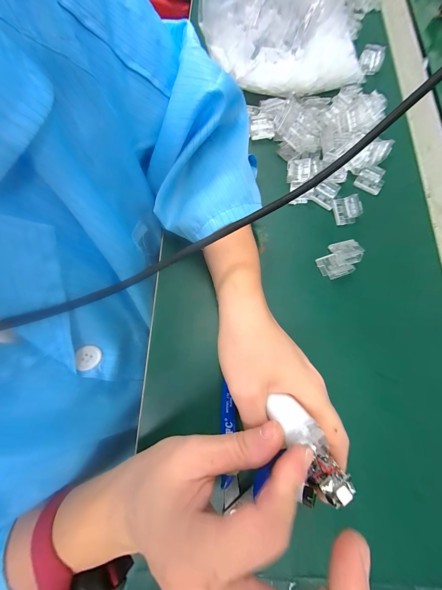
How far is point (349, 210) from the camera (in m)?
0.24
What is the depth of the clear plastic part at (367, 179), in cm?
25.5
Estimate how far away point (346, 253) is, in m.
0.23
